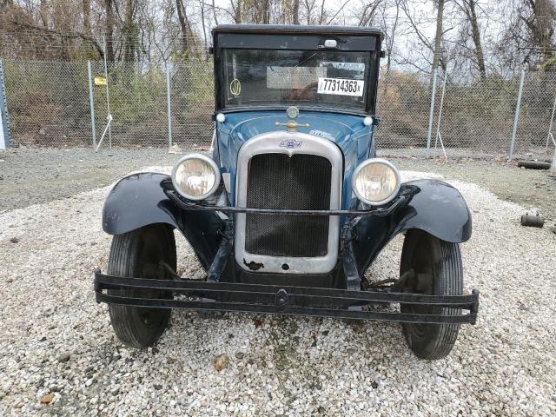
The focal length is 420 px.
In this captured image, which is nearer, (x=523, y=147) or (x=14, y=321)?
(x=14, y=321)

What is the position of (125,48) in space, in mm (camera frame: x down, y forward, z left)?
(-5018, 13117, 4773)

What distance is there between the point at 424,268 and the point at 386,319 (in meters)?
0.63

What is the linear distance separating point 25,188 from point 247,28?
5344 millimetres

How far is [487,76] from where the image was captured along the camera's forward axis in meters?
11.4

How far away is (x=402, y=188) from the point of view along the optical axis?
2529 millimetres

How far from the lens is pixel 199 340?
8.97 ft

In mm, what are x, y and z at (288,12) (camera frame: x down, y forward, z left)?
(-7372, 15766, -409)

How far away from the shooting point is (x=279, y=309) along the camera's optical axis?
2.12 metres

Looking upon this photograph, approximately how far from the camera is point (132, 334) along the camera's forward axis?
2443 mm

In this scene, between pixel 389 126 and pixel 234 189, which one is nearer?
pixel 234 189

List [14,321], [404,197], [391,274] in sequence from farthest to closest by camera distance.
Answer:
[391,274] → [14,321] → [404,197]

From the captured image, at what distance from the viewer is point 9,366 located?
2.44 meters

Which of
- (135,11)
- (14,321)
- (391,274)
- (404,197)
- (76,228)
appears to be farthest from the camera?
(135,11)

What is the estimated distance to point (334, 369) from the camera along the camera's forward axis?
2496 millimetres

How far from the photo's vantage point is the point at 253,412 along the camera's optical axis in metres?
2.17

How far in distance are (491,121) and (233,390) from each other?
11322 mm

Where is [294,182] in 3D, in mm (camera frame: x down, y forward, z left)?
(-153, 2418, -98)

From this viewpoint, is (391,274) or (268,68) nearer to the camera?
(268,68)

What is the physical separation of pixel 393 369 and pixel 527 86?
11330 mm

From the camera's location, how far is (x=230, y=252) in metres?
2.62

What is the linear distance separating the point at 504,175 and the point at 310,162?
299 inches

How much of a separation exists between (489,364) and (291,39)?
8.49ft
